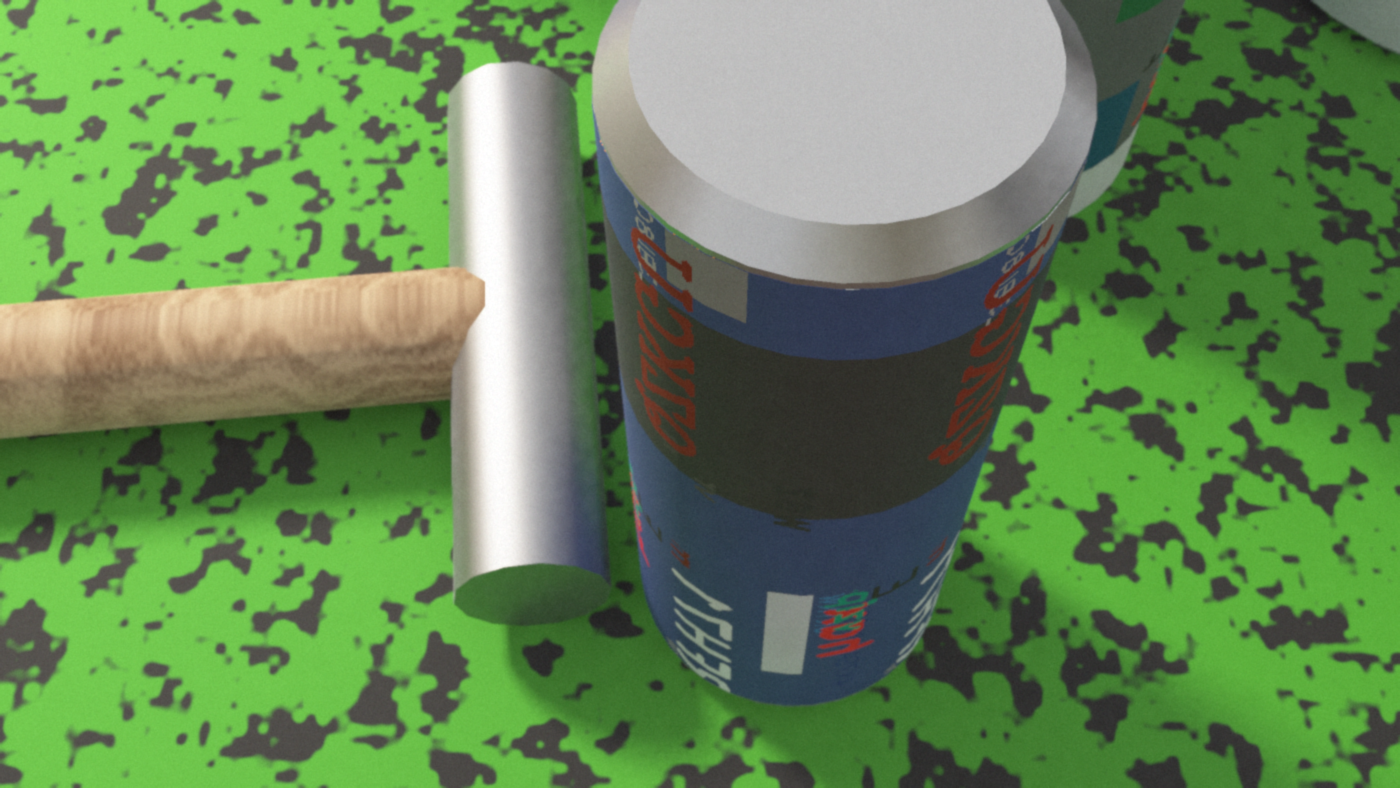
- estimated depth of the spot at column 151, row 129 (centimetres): 32.1
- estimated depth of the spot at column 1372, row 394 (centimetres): 28.5
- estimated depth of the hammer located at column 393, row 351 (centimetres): 26.5
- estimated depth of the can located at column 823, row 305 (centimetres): 14.5
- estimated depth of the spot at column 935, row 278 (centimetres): 14.2
